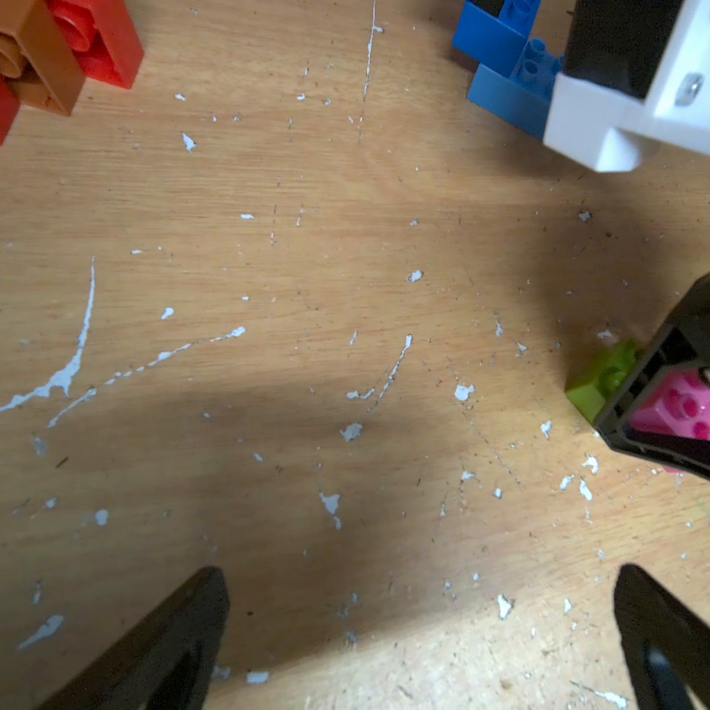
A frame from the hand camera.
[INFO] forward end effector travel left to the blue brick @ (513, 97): 17.3 cm
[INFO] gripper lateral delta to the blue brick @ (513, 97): 5.2 cm right
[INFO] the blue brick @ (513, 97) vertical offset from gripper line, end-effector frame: 10.8 cm up
